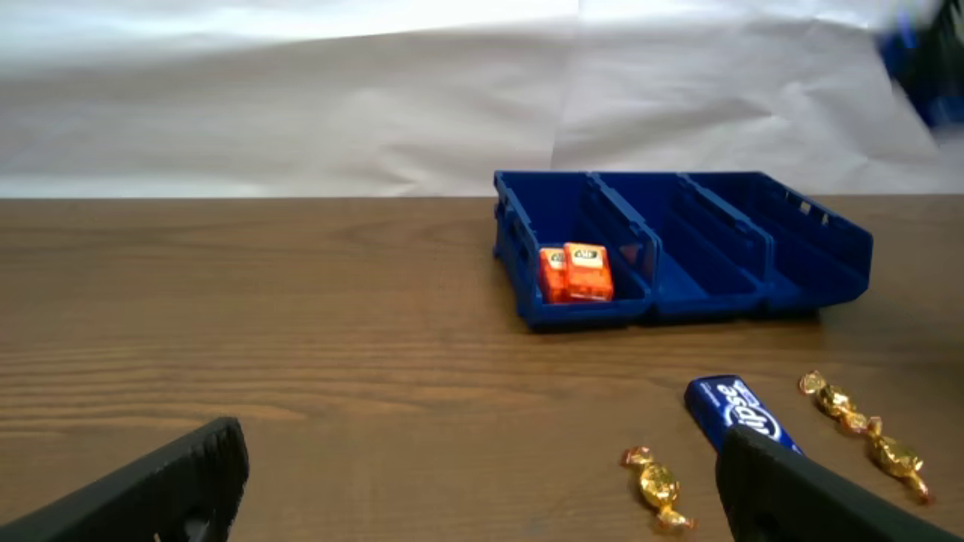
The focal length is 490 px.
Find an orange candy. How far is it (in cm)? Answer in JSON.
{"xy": [588, 261], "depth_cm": 40.3}
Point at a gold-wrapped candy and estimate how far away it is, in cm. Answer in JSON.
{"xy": [895, 456], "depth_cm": 29.6}
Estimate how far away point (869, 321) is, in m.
0.438
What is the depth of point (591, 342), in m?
0.391
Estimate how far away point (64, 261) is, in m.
0.447
